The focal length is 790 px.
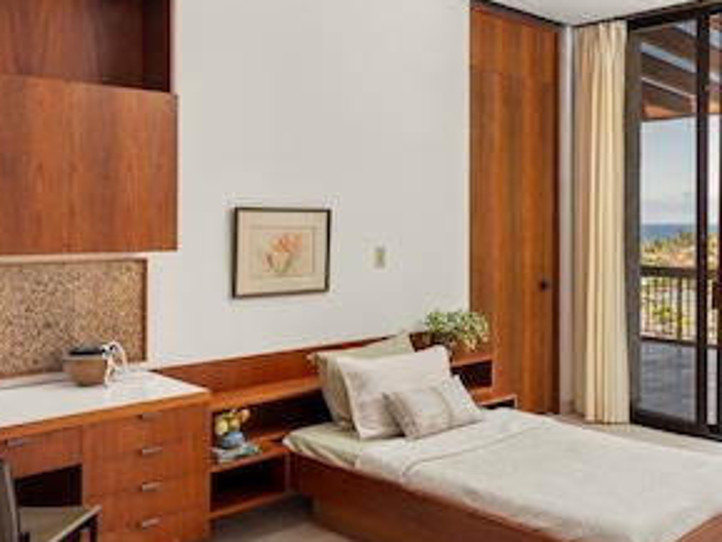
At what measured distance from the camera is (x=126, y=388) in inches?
125

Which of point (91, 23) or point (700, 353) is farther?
point (700, 353)

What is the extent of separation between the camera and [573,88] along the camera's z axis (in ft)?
17.8

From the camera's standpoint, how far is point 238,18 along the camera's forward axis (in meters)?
3.85

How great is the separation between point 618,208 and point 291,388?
2.58 m

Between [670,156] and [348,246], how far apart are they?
90.5 inches

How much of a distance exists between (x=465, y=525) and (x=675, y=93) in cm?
339

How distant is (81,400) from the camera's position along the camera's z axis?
298 cm

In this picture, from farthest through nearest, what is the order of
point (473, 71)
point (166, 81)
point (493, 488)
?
1. point (473, 71)
2. point (166, 81)
3. point (493, 488)

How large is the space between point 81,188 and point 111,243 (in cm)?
22

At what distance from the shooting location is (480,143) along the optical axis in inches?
195

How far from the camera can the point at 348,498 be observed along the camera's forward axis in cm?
336

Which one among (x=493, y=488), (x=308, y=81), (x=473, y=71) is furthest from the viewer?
(x=473, y=71)

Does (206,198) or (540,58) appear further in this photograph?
(540,58)

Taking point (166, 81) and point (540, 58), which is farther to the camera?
point (540, 58)

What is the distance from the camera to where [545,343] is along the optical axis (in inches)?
212

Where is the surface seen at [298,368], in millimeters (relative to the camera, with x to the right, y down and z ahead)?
(-288, 495, 4075)

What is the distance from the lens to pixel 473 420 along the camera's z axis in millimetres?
3682

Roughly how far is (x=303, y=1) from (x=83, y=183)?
61.5 inches

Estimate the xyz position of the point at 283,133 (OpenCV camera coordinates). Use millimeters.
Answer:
(-351, -672, 4008)

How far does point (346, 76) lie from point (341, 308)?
1.23 meters

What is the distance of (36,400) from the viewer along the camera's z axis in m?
3.02

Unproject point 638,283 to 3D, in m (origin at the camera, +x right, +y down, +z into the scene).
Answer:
(1.93, 0.09, 5.20)
